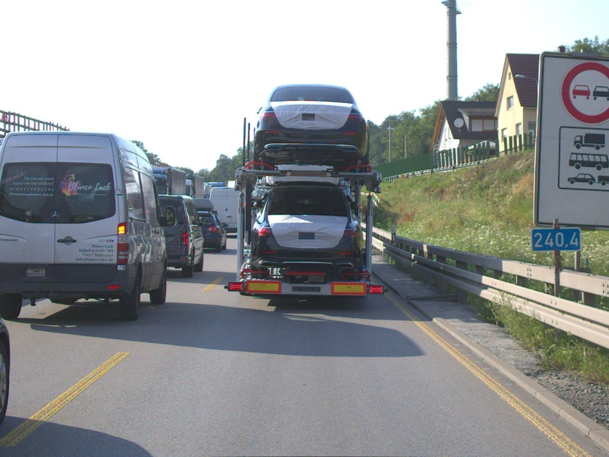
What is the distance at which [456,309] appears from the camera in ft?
70.0

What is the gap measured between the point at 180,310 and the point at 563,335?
8057mm

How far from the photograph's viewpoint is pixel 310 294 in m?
20.9

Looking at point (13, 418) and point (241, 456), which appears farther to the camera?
point (13, 418)

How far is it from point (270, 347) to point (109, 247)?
3206 millimetres

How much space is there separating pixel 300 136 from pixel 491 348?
21.8ft

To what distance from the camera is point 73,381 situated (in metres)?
11.9

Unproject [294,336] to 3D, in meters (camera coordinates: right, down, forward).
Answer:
(-0.13, 1.36, 16.59)

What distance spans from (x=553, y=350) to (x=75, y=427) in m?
5.81

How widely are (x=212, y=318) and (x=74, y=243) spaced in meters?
2.89

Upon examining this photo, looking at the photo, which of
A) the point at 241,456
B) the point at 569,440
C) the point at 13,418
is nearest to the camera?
the point at 241,456

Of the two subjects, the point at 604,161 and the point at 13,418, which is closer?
the point at 13,418

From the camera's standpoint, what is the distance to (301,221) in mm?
20697

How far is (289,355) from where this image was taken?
14.3 meters

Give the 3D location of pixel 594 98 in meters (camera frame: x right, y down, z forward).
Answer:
(3.35, -1.49, 15.05)

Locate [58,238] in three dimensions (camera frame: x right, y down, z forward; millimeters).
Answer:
(-3234, 139, 17142)

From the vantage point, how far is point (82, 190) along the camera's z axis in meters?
17.2

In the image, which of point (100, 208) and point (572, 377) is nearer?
point (572, 377)

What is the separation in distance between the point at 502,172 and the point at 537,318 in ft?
214

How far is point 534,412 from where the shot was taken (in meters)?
10.2

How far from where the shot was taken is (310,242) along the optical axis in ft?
67.5

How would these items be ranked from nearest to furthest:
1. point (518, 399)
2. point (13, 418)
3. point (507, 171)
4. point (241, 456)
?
1. point (241, 456)
2. point (13, 418)
3. point (518, 399)
4. point (507, 171)

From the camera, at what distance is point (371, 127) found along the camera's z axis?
66.9 feet
